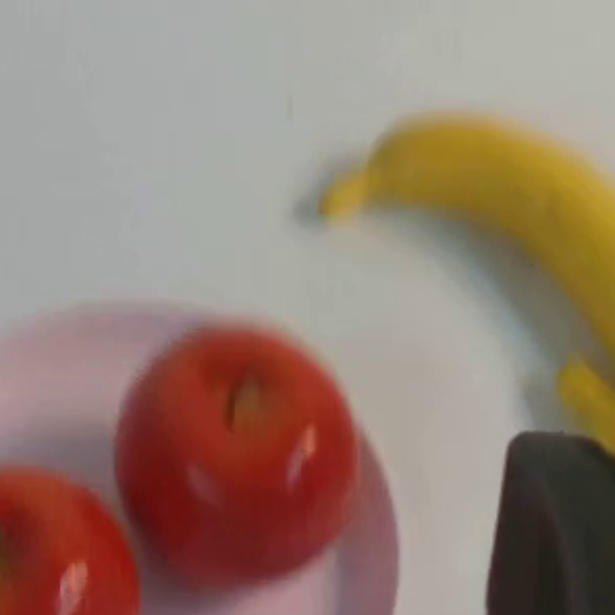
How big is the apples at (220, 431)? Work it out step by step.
Actual size ≈ 7.9 cm
Endpoints: (170, 348), (301, 565)
Size in the image = √((301 - 170)² + (565 - 348)²) = 253 px
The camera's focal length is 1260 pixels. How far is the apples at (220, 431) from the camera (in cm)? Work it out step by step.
Depth = focal length · actual size / size in the image = 1260 · 7.9 / 253 = 39.3 cm
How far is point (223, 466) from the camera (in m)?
0.374
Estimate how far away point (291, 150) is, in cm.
56.3
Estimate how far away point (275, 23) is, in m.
0.617
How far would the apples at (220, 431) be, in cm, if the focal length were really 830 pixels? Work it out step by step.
Depth = focal length · actual size / size in the image = 830 · 7.9 / 253 = 25.9 cm
